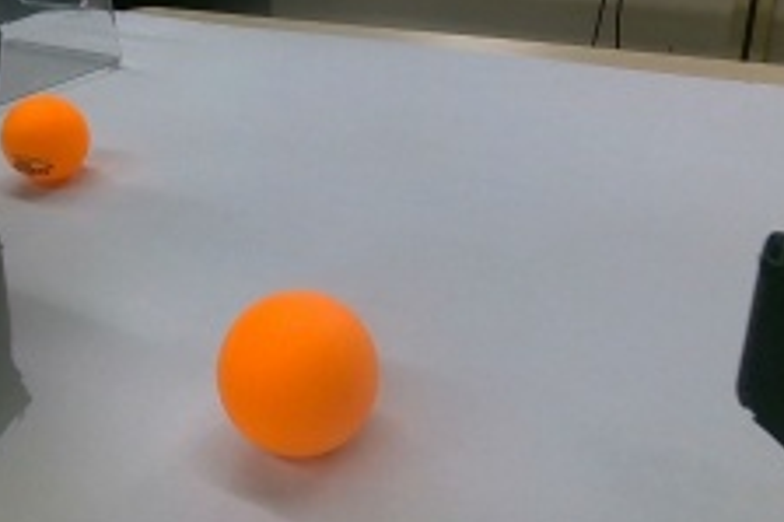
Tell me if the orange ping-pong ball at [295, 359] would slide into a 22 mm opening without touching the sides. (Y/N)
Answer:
N
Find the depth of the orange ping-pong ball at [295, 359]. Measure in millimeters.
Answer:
170 mm
